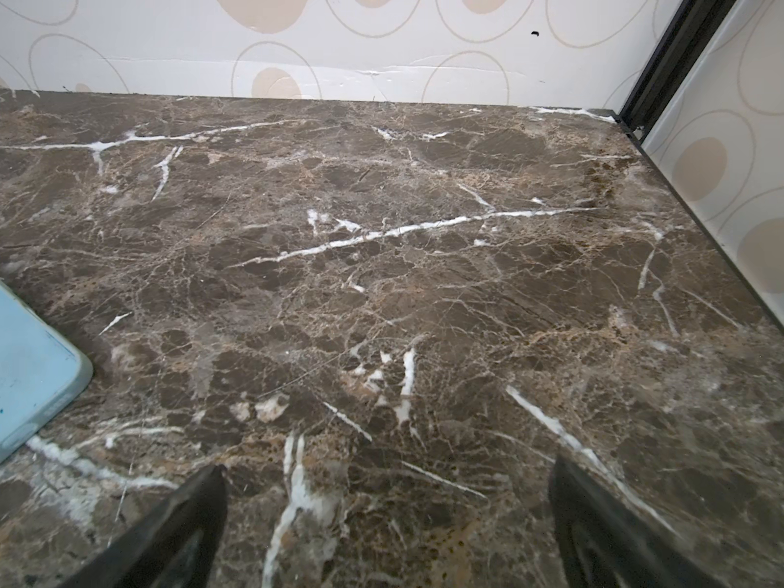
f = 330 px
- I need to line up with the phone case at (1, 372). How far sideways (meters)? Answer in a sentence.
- That's 0.197 m left.
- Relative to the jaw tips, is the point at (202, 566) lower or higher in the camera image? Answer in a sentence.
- The point at (202, 566) is lower in the camera image.
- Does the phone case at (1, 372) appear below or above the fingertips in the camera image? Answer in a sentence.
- In the camera image, the phone case at (1, 372) is above the fingertips.
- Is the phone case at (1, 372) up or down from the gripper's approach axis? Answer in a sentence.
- Move down.
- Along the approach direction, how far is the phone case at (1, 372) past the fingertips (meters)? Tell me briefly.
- About 0.073 m along the axis.
